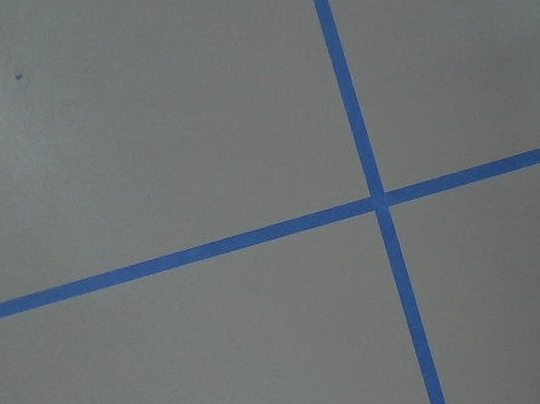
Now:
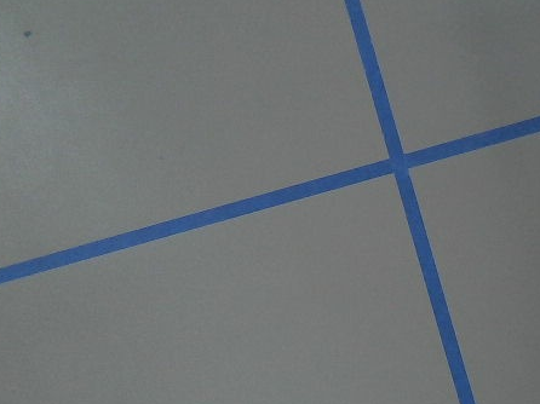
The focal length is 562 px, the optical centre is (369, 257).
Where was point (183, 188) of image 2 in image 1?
[170, 226]
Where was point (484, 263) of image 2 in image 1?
[463, 297]
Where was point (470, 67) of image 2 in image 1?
[447, 108]
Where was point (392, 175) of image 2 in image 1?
[373, 213]
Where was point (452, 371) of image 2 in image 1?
[432, 403]
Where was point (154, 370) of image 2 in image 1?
out of view
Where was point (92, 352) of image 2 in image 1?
[82, 386]
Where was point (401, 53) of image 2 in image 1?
[380, 95]
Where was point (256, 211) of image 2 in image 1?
[241, 248]
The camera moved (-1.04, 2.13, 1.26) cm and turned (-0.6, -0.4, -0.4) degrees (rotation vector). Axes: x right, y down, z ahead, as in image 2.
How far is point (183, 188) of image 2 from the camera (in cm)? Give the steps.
In image 1: (170, 226)
Lens distortion: small
With the camera's turn undone = (170, 226) rotated by (0.6, 0.4, 0.4) degrees = (175, 219)
Disparity in y = 219 - 188 = 31 px
Pixels from centre = 219 - 257 = -38 px
Depth = (focal length · move down - pixels from centre · move ahead) / disparity = (562 · 2.13 - (-38) · 1.26) / 31 = (1197.06 - (-47.88)) / 31 = 1244.94 / 31 = 40.2 cm
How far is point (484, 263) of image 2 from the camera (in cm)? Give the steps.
In image 1: (463, 297)
Lens distortion: small
With the camera's turn undone = (463, 297) rotated by (0.6, 0.4, 0.4) degrees = (467, 292)
Disparity in y = 292 - 263 = 29 px
Pixels from centre = 292 - 257 = 35 px
Depth = (focal length · move down - pixels from centre · move ahead) / disparity = (562 · 2.13 - 35 · 1.26) / 29 = (1197.06 - 44.1) / 29 = 1152.96 / 29 = 39.8 cm
